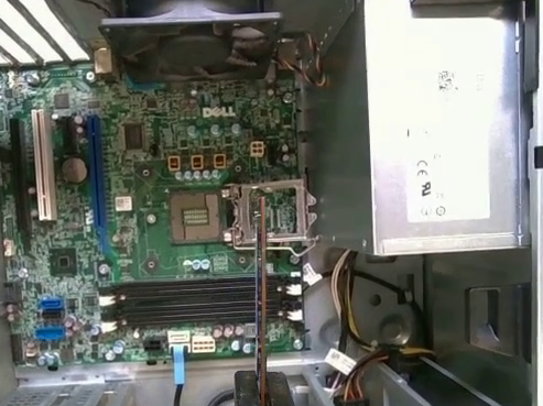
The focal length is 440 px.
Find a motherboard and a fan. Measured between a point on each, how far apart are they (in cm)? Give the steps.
Motherboard: pixel (130, 183), depth: about 35.4 cm
Fan: pixel (193, 42), depth: about 23.9 cm
Offset across the image: about 8.5 cm
Depth offset = 35.4 - 23.9 = 11.5 cm
Total distance = sqrt(offset across the image^2 + depth offset^2) = sqrt(8.5^2 + 11.5^2) = 14.3 cm
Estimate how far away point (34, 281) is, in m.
0.356
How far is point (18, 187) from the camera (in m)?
0.344
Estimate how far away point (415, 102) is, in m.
0.216
